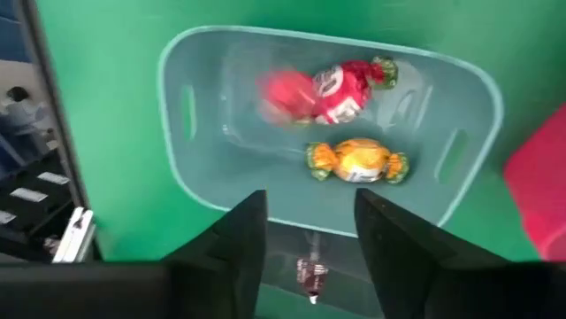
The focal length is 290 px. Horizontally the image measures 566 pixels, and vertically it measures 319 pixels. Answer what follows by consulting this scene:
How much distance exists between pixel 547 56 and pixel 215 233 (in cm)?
19.6

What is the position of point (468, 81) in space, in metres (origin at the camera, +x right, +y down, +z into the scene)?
(0.081, -0.034, 0.124)

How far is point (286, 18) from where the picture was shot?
170mm

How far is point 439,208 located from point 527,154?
0.075 metres

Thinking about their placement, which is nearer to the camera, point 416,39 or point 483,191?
point 416,39

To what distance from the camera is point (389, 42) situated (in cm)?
16.7

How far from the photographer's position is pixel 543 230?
5.60 inches

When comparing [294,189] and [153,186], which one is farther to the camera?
[153,186]

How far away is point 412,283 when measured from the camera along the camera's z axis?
6.7 cm

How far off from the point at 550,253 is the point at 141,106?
27.0 cm

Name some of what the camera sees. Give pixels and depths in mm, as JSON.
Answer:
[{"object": "gold twist-wrapped sweet", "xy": [357, 159], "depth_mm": 181}, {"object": "teal plastic bin", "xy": [212, 62], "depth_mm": 172}, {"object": "red-wrapped sweet", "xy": [329, 87], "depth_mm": 166}]

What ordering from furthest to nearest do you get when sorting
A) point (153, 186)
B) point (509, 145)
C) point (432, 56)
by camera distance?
point (153, 186) > point (509, 145) > point (432, 56)

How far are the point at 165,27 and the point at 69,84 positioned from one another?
101mm

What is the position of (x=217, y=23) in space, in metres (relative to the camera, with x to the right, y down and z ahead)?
(-0.040, -0.084, 0.179)

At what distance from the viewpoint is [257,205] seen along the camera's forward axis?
9.1 centimetres

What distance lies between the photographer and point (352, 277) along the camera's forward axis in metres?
0.276

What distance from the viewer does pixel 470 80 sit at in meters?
0.122

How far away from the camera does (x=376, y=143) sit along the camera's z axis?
18.5 centimetres
